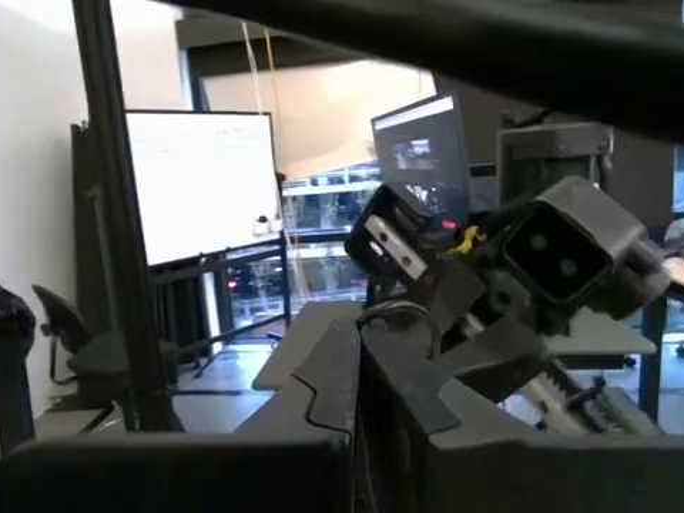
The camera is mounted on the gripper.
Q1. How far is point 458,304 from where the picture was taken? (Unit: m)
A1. I'd estimate 0.231 m.

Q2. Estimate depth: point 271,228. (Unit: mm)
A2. About 3272 mm from the camera.

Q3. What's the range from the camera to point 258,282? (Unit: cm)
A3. Maybe 346.5 cm.

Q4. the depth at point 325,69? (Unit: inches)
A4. Roughly 129.0 in.

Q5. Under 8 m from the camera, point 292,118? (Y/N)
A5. Y

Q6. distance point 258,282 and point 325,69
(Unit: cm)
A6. I'd say 163.1 cm.

